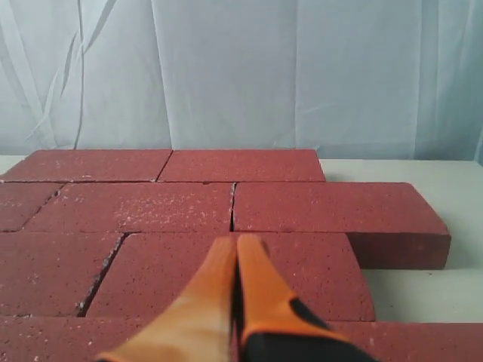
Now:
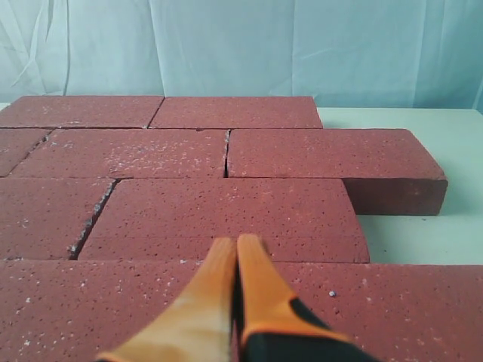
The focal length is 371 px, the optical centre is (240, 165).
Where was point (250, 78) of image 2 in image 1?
[254, 131]
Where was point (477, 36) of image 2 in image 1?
[471, 92]
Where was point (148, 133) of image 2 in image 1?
[156, 186]
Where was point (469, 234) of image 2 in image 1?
[476, 289]
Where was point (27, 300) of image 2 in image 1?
[35, 359]
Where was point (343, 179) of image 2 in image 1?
[347, 234]
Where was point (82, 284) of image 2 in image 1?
[89, 343]
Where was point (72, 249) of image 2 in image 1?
[81, 305]
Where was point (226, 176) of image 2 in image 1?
[231, 229]
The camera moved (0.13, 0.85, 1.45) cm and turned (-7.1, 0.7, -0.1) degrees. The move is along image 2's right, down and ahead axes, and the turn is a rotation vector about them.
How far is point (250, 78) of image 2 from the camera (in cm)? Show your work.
In image 1: (254, 131)
Lens distortion: small
Without the rotation = (254, 131) rotated by (7.1, -0.7, 0.1) degrees = (250, 84)
Disparity in y = 84 - 78 = 6 px, too small to triangulate
Estimated depth ≈ 69.3 cm
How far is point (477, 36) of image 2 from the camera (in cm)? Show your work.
In image 1: (471, 92)
Lens distortion: small
Without the rotation = (471, 92) rotated by (7.1, -0.7, 0.1) degrees = (472, 44)
Disparity in y = 44 - 36 = 8 px, too small to triangulate
Estimated depth ≈ 62.8 cm
